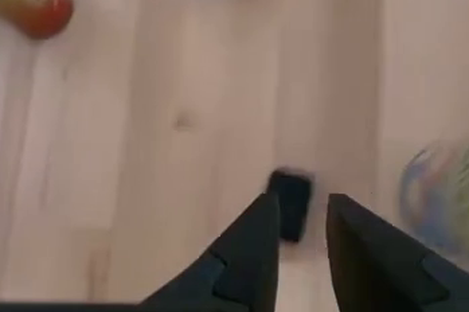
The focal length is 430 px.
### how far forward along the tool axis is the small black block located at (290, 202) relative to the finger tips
Close to 240 mm.

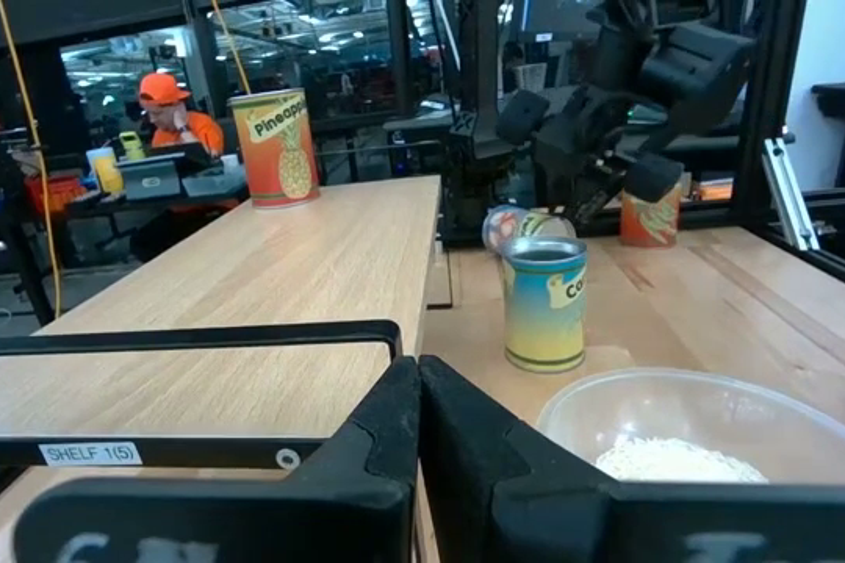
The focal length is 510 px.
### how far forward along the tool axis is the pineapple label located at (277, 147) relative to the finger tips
Close to 367 mm.

